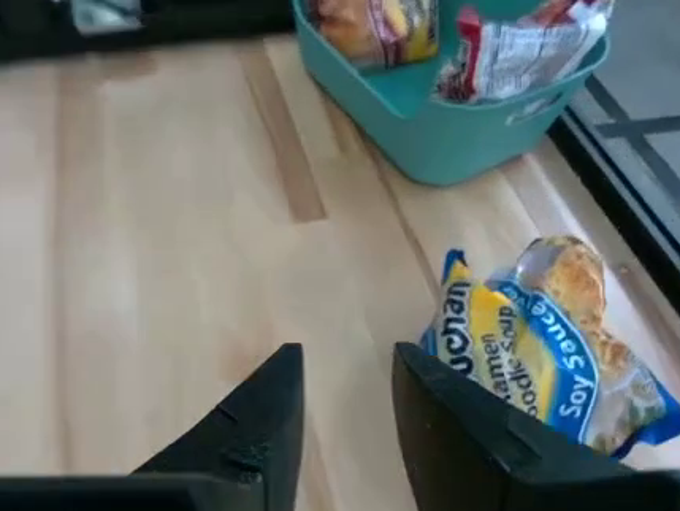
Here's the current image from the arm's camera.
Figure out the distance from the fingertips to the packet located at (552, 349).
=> 14.5 centimeters
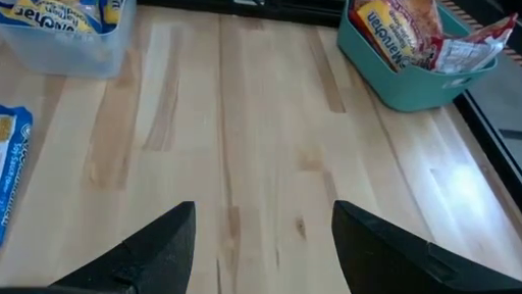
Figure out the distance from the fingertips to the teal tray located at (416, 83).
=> 38.3 centimeters
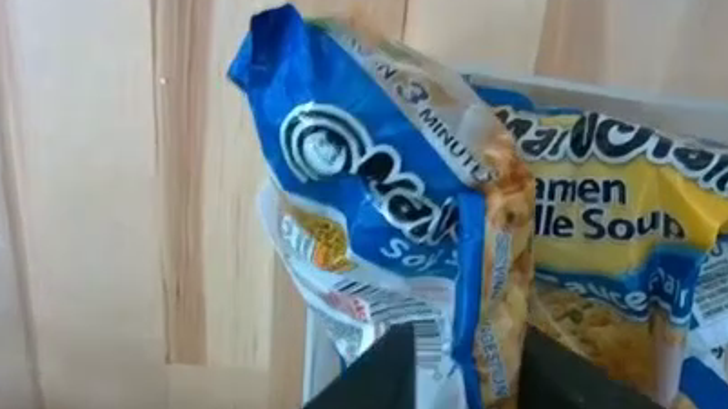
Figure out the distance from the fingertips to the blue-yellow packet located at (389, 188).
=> 3.5 centimeters
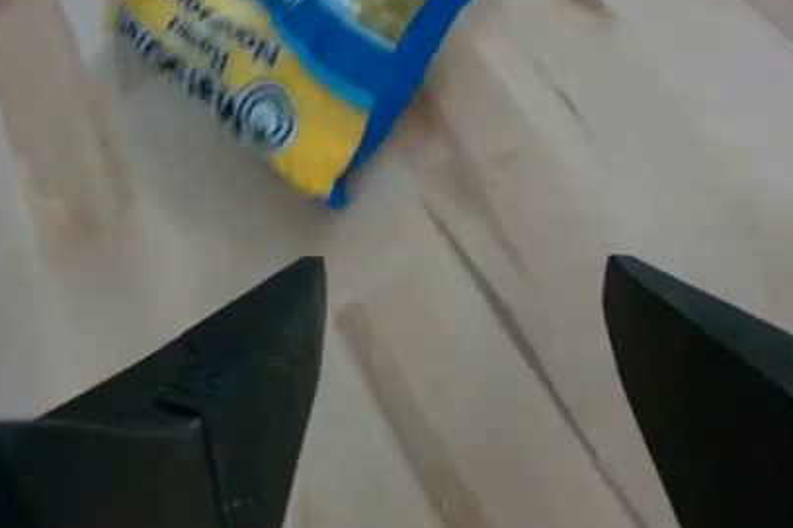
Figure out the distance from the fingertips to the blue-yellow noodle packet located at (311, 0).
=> 12.2 centimeters
